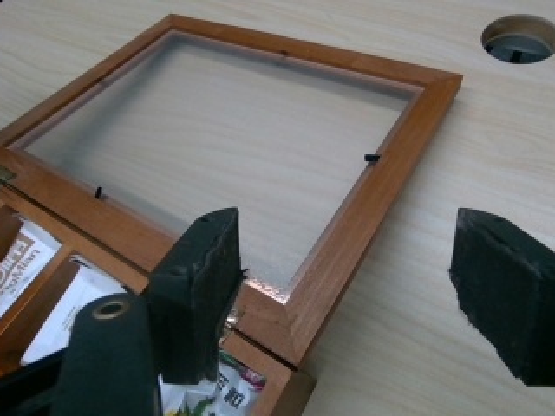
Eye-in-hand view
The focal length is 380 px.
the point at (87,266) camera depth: 19.0 cm.
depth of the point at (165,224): 25.0 cm.
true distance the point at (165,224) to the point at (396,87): 17.3 cm.
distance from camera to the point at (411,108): 21.6 cm.
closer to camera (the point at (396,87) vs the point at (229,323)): The point at (229,323).
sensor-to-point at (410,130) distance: 20.1 cm.
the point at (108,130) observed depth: 31.0 cm.
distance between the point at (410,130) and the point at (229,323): 13.6 cm.
